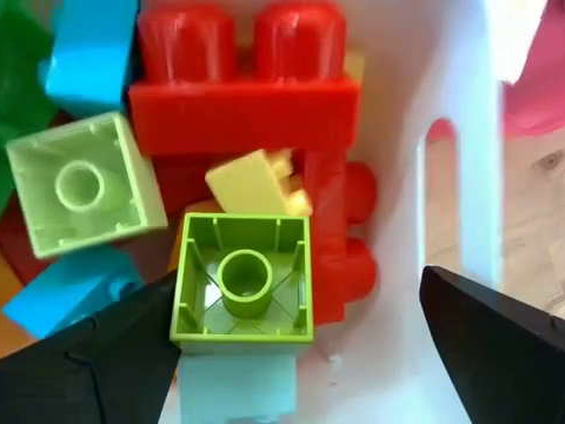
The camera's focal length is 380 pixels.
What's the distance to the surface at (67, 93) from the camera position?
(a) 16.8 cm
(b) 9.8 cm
b

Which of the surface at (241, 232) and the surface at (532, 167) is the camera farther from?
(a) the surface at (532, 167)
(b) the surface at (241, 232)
a

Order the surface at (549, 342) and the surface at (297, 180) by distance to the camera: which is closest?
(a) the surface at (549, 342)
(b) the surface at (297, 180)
a

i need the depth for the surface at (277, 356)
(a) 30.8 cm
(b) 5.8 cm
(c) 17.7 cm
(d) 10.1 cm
d

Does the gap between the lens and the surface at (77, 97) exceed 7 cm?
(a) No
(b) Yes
b

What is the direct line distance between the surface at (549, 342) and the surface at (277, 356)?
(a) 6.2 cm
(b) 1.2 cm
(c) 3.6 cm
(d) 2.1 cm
a

